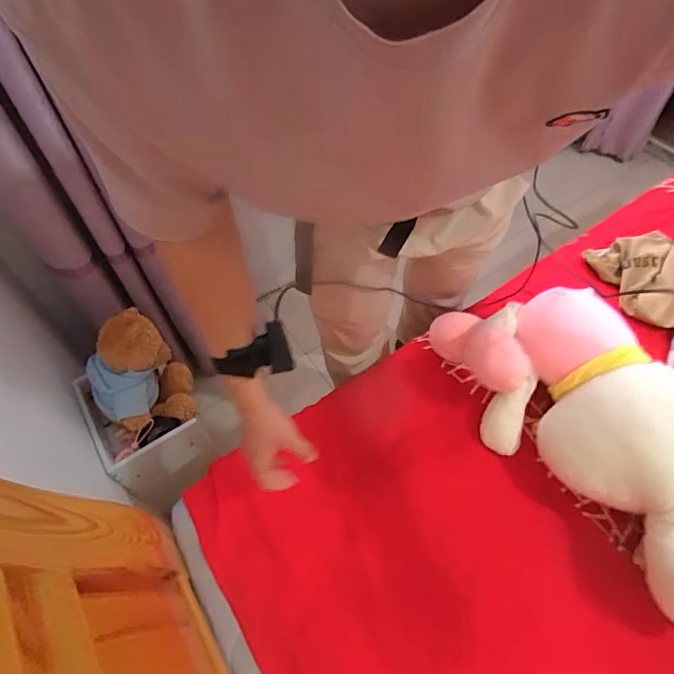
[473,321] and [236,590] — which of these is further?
[473,321]

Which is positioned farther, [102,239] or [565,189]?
[565,189]

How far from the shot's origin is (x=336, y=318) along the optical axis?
2.627 feet

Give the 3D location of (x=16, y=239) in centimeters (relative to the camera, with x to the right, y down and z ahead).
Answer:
(-78.7, -23.8, 106.6)

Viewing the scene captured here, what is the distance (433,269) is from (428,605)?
65.5cm

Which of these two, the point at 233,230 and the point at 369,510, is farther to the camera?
the point at 369,510

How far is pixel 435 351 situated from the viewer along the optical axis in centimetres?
95.7

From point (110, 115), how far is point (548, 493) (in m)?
0.857

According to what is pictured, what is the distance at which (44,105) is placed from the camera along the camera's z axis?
0.734 meters

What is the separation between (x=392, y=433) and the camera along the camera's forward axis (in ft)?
2.810

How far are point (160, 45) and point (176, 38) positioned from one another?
12 mm

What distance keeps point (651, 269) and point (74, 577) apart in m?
1.218

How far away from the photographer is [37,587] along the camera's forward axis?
383mm

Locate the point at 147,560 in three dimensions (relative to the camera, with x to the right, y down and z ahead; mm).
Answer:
(-246, 291, 564)

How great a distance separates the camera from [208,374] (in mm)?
1482

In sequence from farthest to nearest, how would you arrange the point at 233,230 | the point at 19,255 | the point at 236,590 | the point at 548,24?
the point at 19,255 → the point at 236,590 → the point at 233,230 → the point at 548,24

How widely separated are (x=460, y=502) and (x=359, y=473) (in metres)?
0.187

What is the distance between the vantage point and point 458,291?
1.004 metres

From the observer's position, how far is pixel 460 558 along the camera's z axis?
0.723 metres

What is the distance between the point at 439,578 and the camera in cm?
70.3

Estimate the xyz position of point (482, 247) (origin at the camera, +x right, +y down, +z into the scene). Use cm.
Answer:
(26.6, -16.5, 79.6)

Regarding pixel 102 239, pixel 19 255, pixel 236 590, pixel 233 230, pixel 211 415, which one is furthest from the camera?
pixel 211 415

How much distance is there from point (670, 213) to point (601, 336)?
69.9 cm
